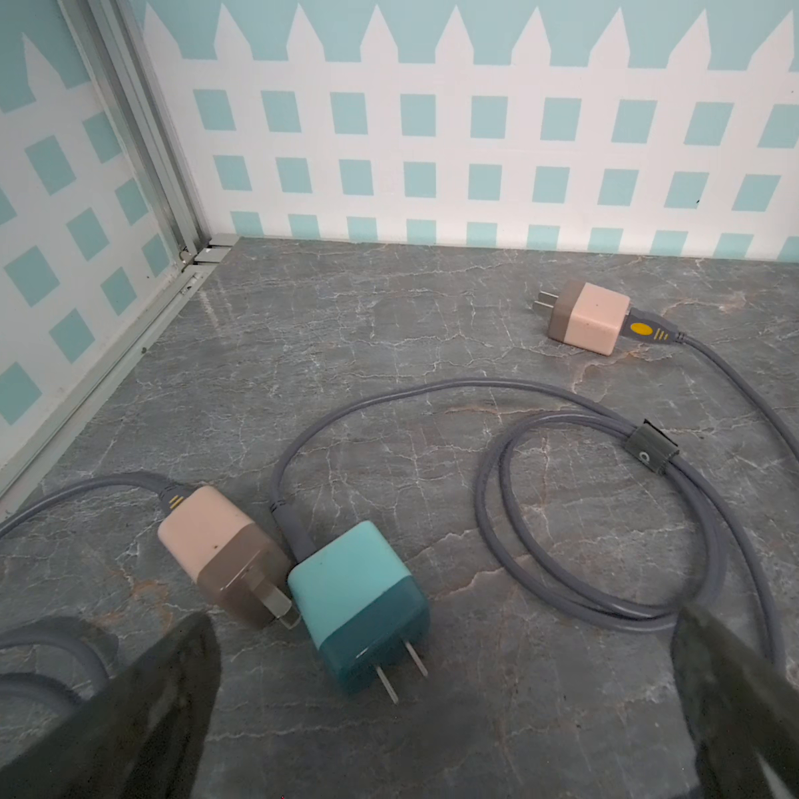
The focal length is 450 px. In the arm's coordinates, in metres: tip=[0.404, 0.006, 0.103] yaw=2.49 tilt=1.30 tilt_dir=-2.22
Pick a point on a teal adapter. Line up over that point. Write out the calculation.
Teal adapter: pixel (357, 609)
Where the gripper would land: (437, 747)
Error right in the image ~ -0.030 m
Error up in the image ~ 0.033 m
Image right, in the arm's axes = (cos(yaw), sin(yaw)) = (cos(2.49), sin(2.49)) = (-0.795, 0.606)
Image up, in the arm's axes = (-sin(yaw), cos(yaw)) = (-0.606, -0.795)
Move = error right * image right + error up * image up = -0.030 * (-0.795, 0.606) + 0.033 * (-0.606, -0.795) = (0.004, -0.044) m
Goal = tip + move = (0.404, 0.006) + (0.004, -0.044) = (0.408, -0.038) m
Distance to move = sqrt(0.004**2 + (-0.044)**2) = 0.044 m
Already lined up (within 0.02 m)? 0.044 >= 0.02, so no
